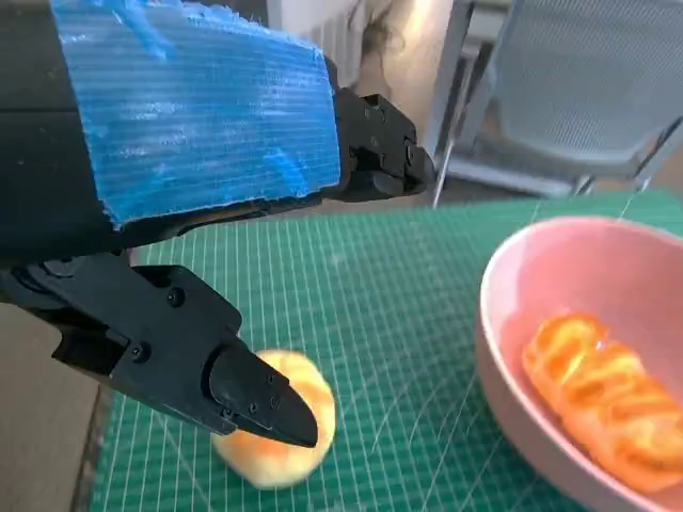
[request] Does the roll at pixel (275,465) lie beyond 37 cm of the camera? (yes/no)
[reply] No
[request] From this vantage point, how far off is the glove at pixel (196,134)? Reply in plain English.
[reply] I'd need a view that shows the glove, and this one doesn't.
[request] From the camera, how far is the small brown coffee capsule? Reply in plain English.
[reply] No small brown coffee capsule in view, so I can't say.
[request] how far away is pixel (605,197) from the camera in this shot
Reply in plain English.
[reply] The depth of pixel (605,197) is 42.4 cm.
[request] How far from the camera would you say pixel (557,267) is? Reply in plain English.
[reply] The camera sees pixel (557,267) at a depth of 29.0 cm.
